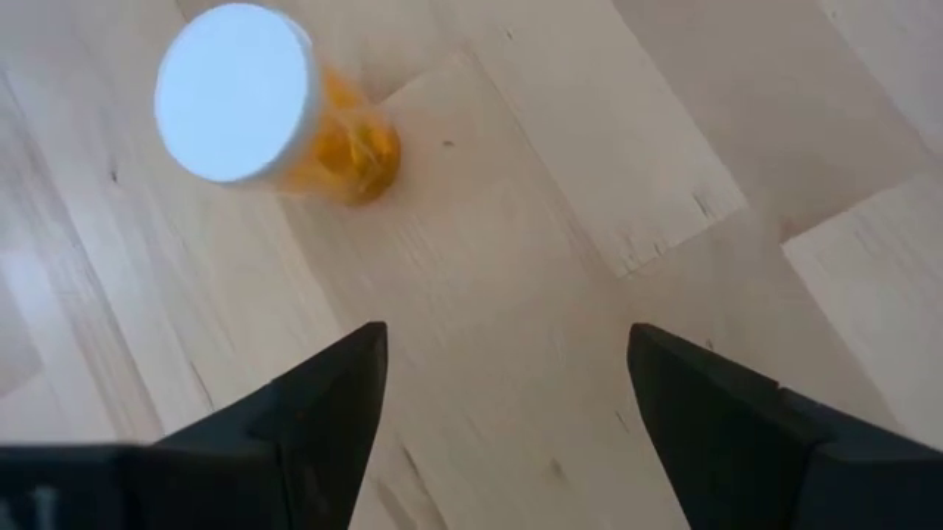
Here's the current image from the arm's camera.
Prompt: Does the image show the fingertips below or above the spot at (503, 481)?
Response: above

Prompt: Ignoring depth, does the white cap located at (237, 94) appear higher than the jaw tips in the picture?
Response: yes

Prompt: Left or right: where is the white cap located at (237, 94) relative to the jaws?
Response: left

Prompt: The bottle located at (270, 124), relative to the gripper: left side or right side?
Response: left

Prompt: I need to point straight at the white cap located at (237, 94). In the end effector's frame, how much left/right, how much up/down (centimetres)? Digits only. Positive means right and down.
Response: (-7.0, -5.4)

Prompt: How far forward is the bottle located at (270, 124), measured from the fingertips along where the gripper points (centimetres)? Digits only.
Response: 2.7

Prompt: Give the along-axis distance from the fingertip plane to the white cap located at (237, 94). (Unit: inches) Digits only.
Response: 1.3

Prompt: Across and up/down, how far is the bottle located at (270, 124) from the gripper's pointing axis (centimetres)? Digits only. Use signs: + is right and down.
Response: (-6.0, -4.7)

